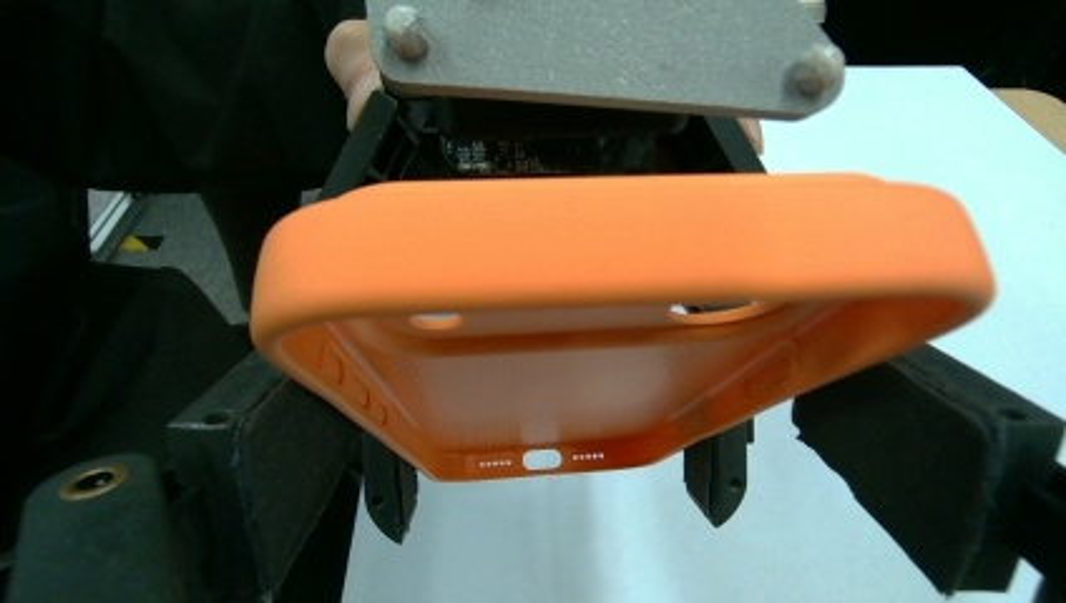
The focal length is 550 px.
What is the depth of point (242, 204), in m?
0.43
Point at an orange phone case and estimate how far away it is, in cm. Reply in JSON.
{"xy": [524, 360], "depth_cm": 7.6}
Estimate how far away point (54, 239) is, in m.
0.27
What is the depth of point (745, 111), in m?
0.07
